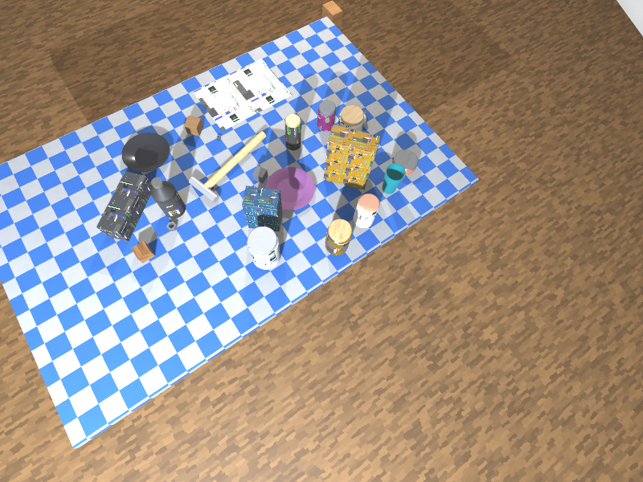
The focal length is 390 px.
Say which is nearer to the lens: the bottle at (167, 198) or the spot at pixel (233, 49).
Answer:
the bottle at (167, 198)
In this photo, does the jar at (338, 237) lie less than 3 meters from the point the shot was taken from?
Answer:
yes
Which object lies further away from the lens, the box at (125, 206) or the spot at pixel (283, 328)?
Answer:
the spot at pixel (283, 328)
The block at (260, 174) to the jar at (338, 237), how far (m)?
Answer:
0.36 meters
depth check: the block at (260, 174) vs the spot at pixel (552, 395), which is farther
Answer:
the spot at pixel (552, 395)
What is the depth value of the spot at pixel (247, 202) (m)?
Answer:
1.09 meters
